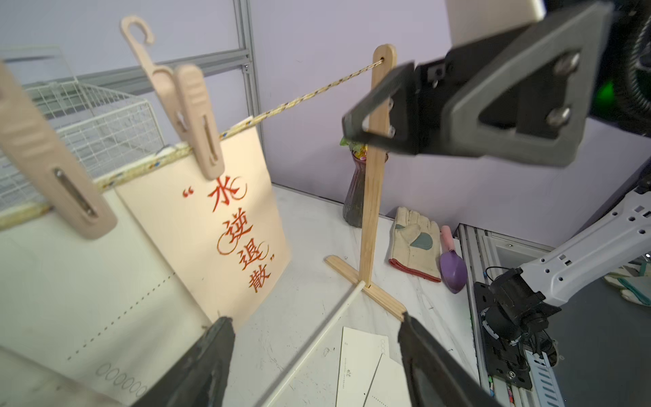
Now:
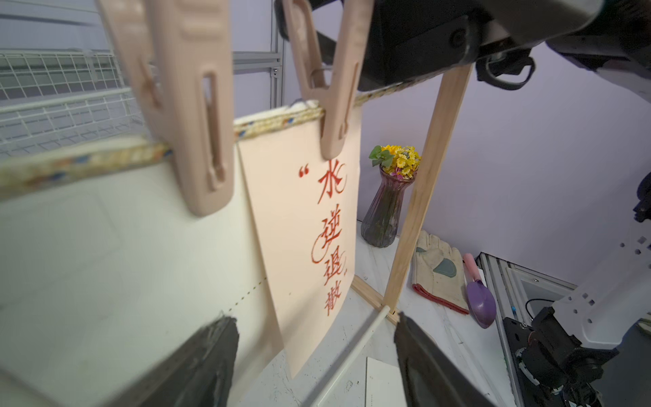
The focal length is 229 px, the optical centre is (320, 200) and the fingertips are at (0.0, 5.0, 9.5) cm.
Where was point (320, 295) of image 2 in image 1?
[240, 278]
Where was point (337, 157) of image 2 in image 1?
[226, 175]
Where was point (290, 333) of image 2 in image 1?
[215, 308]
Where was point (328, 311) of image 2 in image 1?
[255, 289]
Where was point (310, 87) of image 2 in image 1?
[181, 131]
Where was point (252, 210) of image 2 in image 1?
[143, 227]
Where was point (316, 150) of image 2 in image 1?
[198, 175]
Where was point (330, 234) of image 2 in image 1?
[237, 231]
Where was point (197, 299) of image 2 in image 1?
[109, 293]
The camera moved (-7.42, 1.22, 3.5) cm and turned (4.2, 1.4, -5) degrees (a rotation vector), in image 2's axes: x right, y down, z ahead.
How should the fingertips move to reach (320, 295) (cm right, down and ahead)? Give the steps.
In image 1: (240, 278)
Lens distortion: small
With the camera's turn undone = (240, 278) rotated by (-4.2, -1.4, 5) degrees = (224, 290)
Shift in x = 224 − 320 = -96 px
Pixels from centre = 224 − 320 = -96 px
Depth = (focal length × move right − pixels from centre × move ahead) ÷ shift = (229 × (-7.42) − (-96) × 3.5) ÷ (-96) = (-1699.18 − (-336)) ÷ (-96) = -1363.18 ÷ (-96) = 14.2 cm
Right of the camera ≈ 0.0 cm
Down from the camera ≈ 5.6 cm
From the fingertips = (right, down, depth) − fingertips = (0.0, 5.6, 14.2) − (0.0, 5.0, 9.5) = (0.0, 0.6, 4.7) cm
If I closed now, would that point be between the fingertips? no
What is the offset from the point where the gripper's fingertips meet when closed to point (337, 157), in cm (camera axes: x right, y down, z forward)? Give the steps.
In image 1: (226, 175)
Lens distortion: small
With the camera's turn undone = (226, 175) rotated by (-4.2, -1.4, 5) degrees = (222, 183)
Shift in x = 222 − 337 = -115 px
Pixels from centre = 222 − 320 = -98 px
Depth = (focal length × move right − pixels from centre × move ahead) ÷ shift = (229 × (-7.42) − (-98) × 3.5) ÷ (-115) = (-1699.18 − (-343)) ÷ (-115) = -1356.18 ÷ (-115) = 11.8 cm
Right of the camera ≈ 0.9 cm
Down from the camera ≈ -2.0 cm
From the fingertips = (right, down, depth) − fingertips = (0.9, -2.0, 11.8) − (0.0, 5.0, 9.5) = (0.9, -7.0, 2.3) cm
If I closed now, would that point be between the fingertips? no
